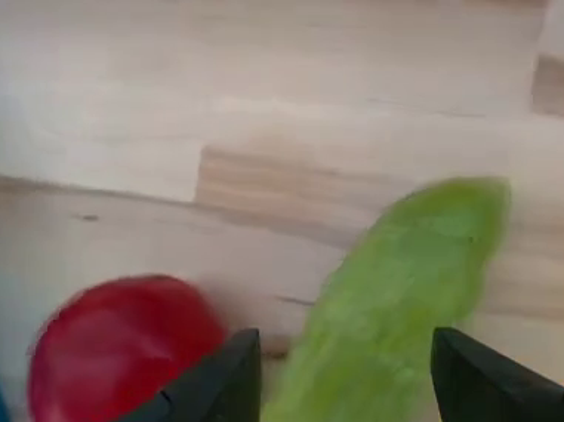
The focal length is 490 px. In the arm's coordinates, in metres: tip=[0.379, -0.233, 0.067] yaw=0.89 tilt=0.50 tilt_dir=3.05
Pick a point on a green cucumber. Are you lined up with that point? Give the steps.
Green cucumber: at (378, 356)
Where the gripper would land: (370, 336)
Offset right in the picture ≈ 0.002 m
Offset up in the picture ≈ -0.006 m
Picture right, in the arm's axes = (cos(yaw), sin(yaw)) = (cos(0.89), sin(0.89)) = (0.629, 0.777)
Picture up, in the arm's axes = (-sin(yaw), cos(yaw)) = (-0.777, 0.629)
Move = offset right × picture right + offset up × picture up = 0.002 × (0.629, 0.777) + (-0.006) × (-0.777, 0.629) = (0.006, -0.002) m
Goal = tip + move = (0.379, -0.233) + (0.006, -0.002) = (0.385, -0.235) m
Distance to move = √(0.006² + (-0.002)²) = 0.006 m
Lined up (within 0.02 m)? 0.006 < 0.02, so yes
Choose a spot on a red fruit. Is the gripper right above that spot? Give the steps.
Red fruit: at (120, 363)
Where the gripper would land: (370, 336)
Offset right in the picture ≈ -0.072 m
Offset up in the picture ≈ -0.008 m
Picture right, in the arm's axes = (cos(yaw), sin(yaw)) = (cos(0.89), sin(0.89)) = (0.629, 0.777)
Picture up, in the arm's axes = (-sin(yaw), cos(yaw)) = (-0.777, 0.629)
Move = offset right × picture right + offset up × picture up = -0.072 × (0.629, 0.777) + (-0.008) × (-0.777, 0.629) = (-0.039, -0.061) m
Goal = tip + move = (0.379, -0.233) + (-0.039, -0.061) = (0.340, -0.294) m
Distance to move = √((-0.039)² + (-0.061)²) = 0.072 m
Lined up (within 0.02 m)? 0.072 ≥ 0.02, so no
